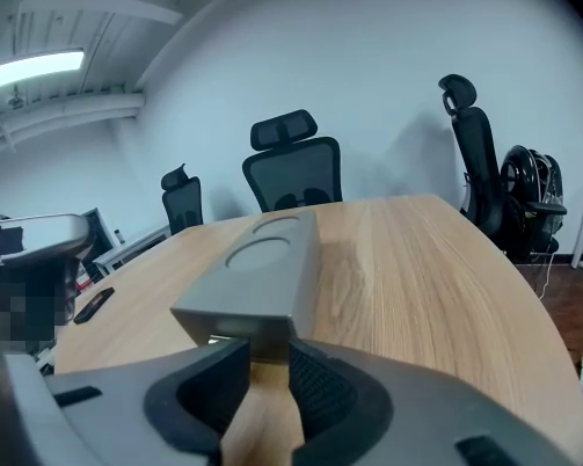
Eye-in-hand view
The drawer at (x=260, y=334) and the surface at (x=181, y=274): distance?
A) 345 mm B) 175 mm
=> A
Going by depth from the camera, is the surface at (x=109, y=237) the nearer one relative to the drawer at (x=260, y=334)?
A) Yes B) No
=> B
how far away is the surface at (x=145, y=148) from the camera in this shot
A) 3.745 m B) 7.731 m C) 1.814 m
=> C
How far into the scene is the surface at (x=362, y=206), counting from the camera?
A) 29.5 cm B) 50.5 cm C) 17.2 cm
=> B
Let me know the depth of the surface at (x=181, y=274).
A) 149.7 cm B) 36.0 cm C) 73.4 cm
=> B
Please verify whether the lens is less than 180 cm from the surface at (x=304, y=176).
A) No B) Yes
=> B
